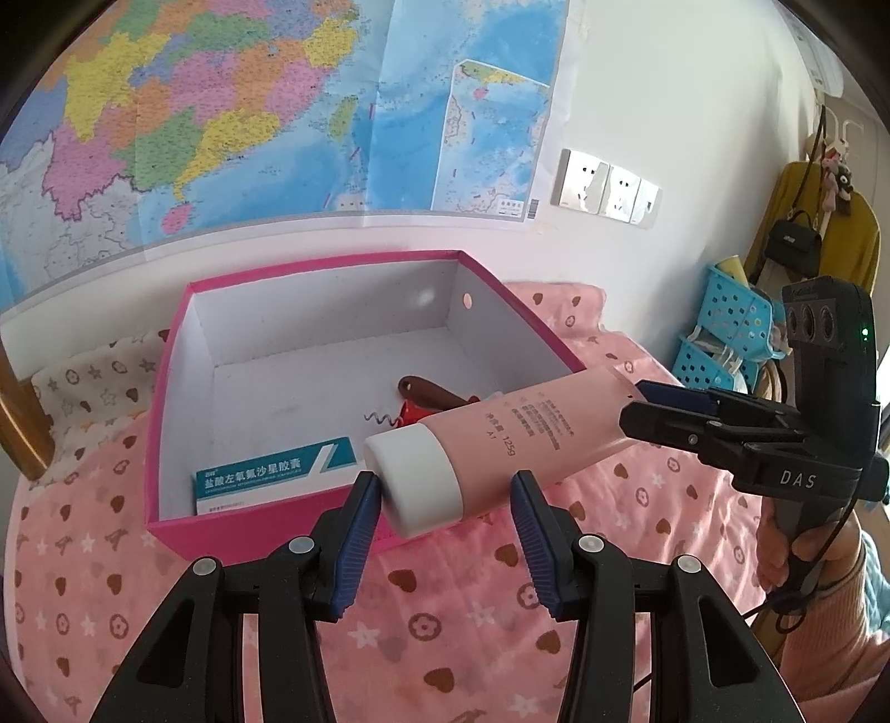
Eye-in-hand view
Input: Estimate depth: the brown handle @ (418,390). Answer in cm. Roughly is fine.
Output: 32 centimeters
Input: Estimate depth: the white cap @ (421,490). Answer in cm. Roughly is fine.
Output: 11 centimeters
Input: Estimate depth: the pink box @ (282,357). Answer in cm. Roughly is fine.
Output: 34 centimeters
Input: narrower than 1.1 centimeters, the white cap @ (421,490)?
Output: Nope
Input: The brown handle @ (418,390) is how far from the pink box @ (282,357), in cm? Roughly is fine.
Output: 16 centimeters
